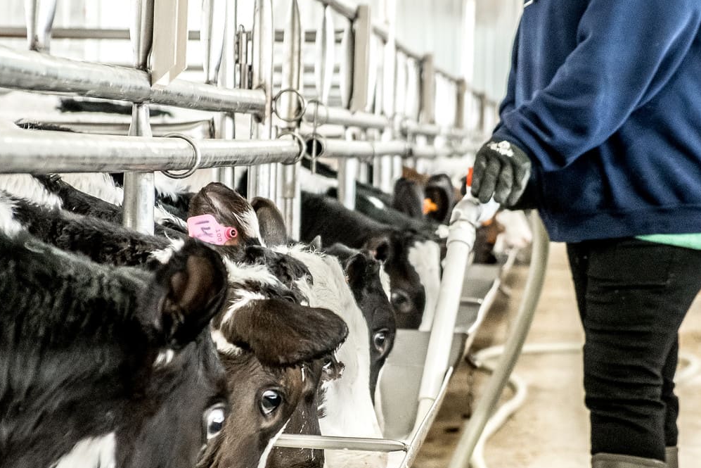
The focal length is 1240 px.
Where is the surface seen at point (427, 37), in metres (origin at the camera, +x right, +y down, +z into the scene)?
(1.23, -3.10, 19.80)

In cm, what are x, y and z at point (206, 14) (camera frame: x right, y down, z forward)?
(-32, -48, 275)

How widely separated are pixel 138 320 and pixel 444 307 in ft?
4.17

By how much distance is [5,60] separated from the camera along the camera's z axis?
1.46 m

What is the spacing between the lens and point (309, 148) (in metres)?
4.04

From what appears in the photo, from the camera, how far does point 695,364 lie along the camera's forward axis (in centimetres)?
686

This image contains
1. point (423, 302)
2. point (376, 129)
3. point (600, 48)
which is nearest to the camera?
point (600, 48)

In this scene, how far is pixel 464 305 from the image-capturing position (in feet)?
15.2

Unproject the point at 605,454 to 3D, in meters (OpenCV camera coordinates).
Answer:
(0.52, 0.45, 2.51)

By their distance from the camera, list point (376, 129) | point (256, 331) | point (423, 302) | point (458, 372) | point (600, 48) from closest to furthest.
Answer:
point (256, 331) → point (600, 48) → point (423, 302) → point (376, 129) → point (458, 372)

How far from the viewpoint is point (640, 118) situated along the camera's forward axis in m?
2.48

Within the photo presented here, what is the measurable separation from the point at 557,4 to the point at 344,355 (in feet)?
2.75

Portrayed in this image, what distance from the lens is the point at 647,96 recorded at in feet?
7.99

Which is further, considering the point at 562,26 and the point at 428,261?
the point at 428,261

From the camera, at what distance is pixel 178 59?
2.12 m

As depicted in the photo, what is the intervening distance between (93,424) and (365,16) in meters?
3.25

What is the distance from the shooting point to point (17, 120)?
3121 mm

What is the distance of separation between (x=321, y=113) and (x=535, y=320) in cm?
620

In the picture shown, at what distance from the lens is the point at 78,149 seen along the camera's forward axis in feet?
4.87

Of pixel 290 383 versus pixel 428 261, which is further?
pixel 428 261

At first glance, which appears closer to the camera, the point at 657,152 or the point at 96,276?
the point at 96,276

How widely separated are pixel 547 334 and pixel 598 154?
6222 millimetres

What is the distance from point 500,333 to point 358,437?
626 cm
